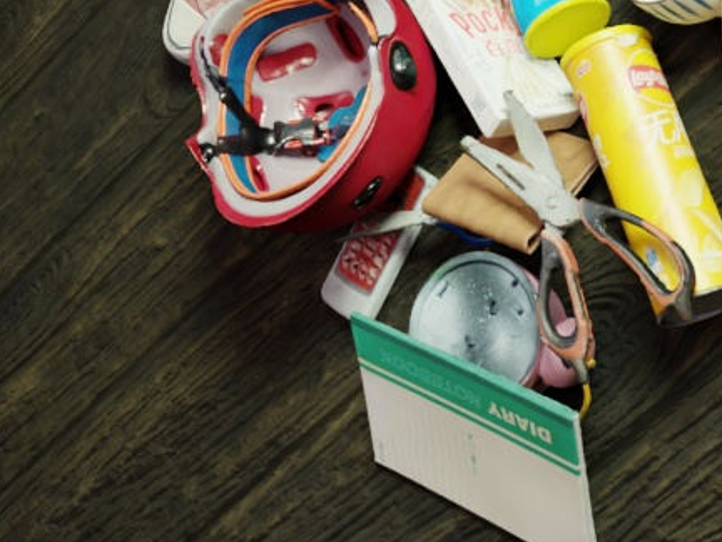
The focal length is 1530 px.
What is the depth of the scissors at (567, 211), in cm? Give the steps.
Edge pixels: (505, 108), (692, 319)
Real size across the line of sight ≈ 19.8 cm
Size in the image = √((692 - 505)² + (319 - 108)²) = 282 px
Depth = focal length · real size / size in the image = 1530 · 19.8 / 282 = 107.4 cm
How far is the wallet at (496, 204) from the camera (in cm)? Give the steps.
Edge pixels: (422, 209), (592, 148)
Real size across the line of sight ≈ 13.8 cm
Size in the image = √((592 - 422)² + (209 - 148)²) = 181 px
Depth = focal length · real size / size in the image = 1530 · 13.8 / 181 = 116.7 cm
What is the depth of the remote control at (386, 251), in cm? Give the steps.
Edge pixels: (422, 167), (339, 314)
Real size across the line of sight ≈ 13.8 cm
Size in the image = √((422 - 339)² + (314 - 167)²) = 169 px
Depth = focal length · real size / size in the image = 1530 · 13.8 / 169 = 124.9 cm
